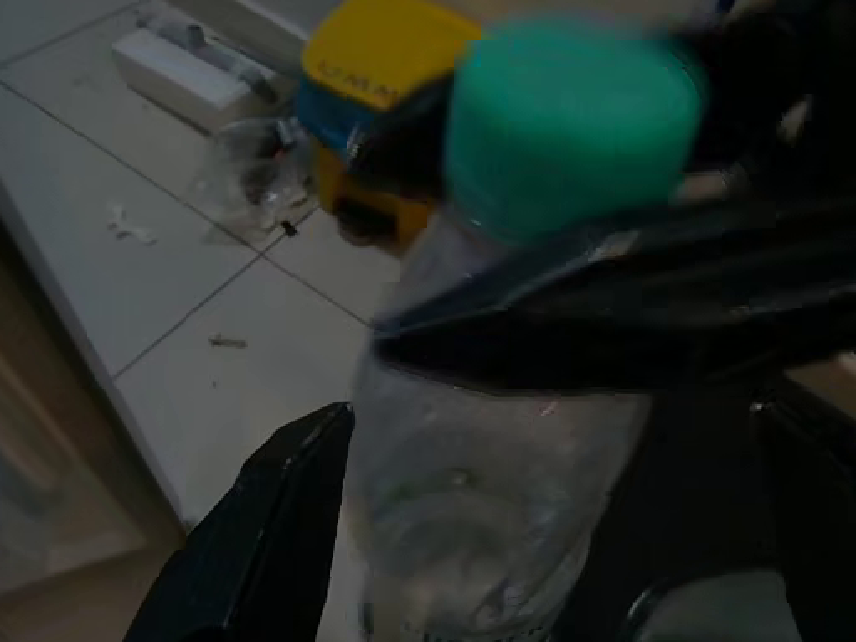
> Measured side to side, is the green cap larger than 0.014m? Format: JSON
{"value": true}
> Tell me the distance between the green cap near (577, 114) and the bottle near (476, 491). Use m. Format: JSON
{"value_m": 0.076}
